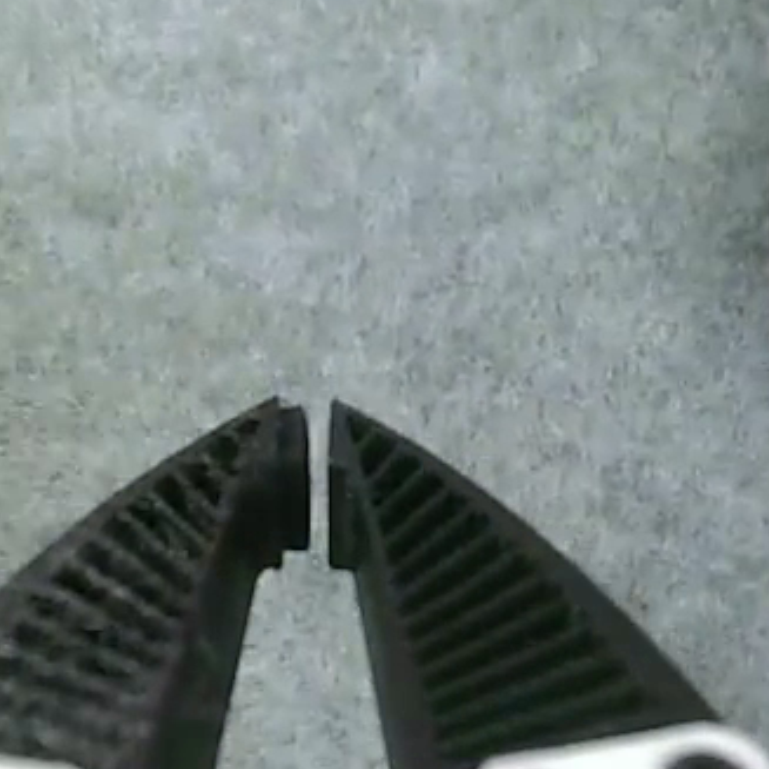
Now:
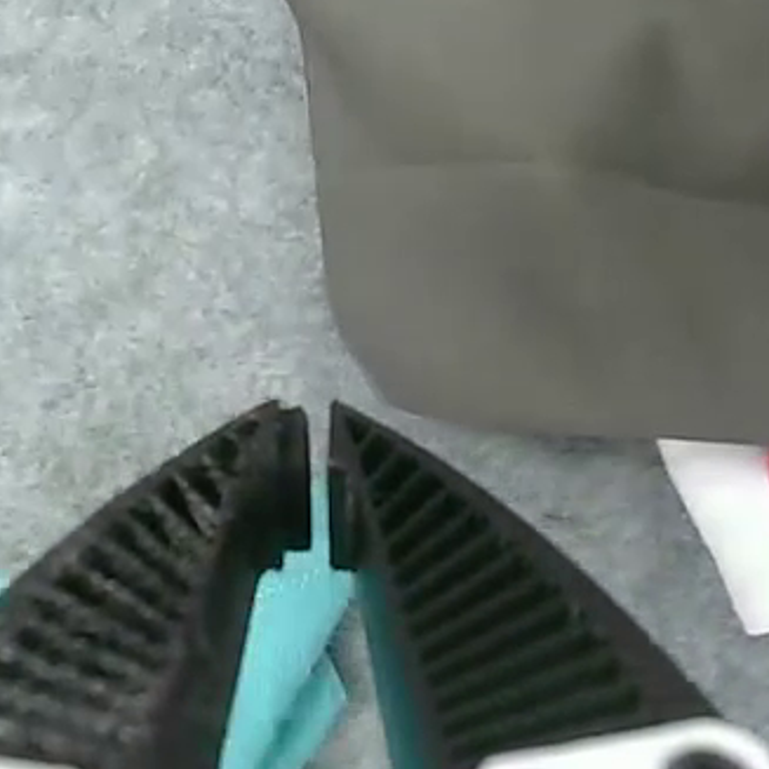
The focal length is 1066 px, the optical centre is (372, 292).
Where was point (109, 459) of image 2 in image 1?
[467, 366]
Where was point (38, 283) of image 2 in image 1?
[438, 169]
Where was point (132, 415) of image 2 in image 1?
[501, 325]
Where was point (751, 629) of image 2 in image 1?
out of view
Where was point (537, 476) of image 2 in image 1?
out of view
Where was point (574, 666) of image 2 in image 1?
on the gripper
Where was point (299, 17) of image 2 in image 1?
out of view
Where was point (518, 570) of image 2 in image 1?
on the gripper
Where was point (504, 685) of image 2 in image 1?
on the gripper
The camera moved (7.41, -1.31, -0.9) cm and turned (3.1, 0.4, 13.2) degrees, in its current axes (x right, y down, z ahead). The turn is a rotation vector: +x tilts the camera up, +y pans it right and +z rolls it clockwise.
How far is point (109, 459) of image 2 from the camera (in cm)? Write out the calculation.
Match in image 1: (467, 366)
Lens distortion: small
Without the rotation = (467, 366) rotated by (-3.1, -0.4, -13.2) degrees = (481, 401)
Shift in x = 481 − 109 = 372 px
Pixels from centre = 481 − 372 = 109 px
Depth = (focal length × move right − pixels from centre × move ahead) ÷ shift = (1066 × 7.41 − 109 × (-0.9)) ÷ 372 = (7899.06 − (-98.1)) ÷ 372 = 7997.16 ÷ 372 = 21.5 cm
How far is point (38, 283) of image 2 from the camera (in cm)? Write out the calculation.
Match in image 1: (438, 169)
Lens distortion: small
Without the rotation = (438, 169) rotated by (-3.1, -0.4, -13.2) degrees = (407, 216)
Shift in x = 407 − 38 = 369 px
Pixels from centre = 407 − 372 = 35 px
Depth = (focal length × move right − pixels from centre × move ahead) ÷ shift = (1066 × 7.41 − 35 × (-0.9)) ÷ 369 = (7899.06 − (-31.5)) ÷ 369 = 7930.56 ÷ 369 = 21.5 cm
